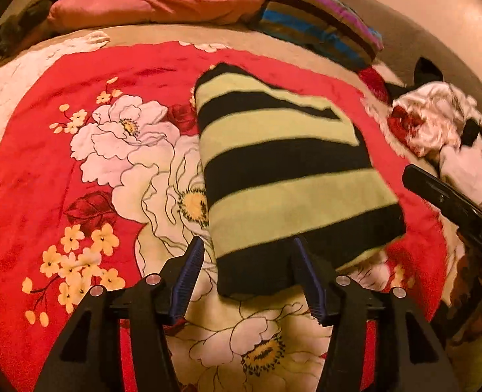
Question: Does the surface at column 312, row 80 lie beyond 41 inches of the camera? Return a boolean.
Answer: false

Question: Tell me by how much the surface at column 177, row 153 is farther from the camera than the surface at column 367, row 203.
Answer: The gap is 1.7 inches.

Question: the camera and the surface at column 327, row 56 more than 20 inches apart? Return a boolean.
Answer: true

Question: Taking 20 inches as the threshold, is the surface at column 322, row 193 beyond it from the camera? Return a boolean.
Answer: false

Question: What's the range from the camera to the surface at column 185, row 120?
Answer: Looks like 9.5 inches.

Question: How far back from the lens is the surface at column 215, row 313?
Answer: The depth is 5.7 inches.

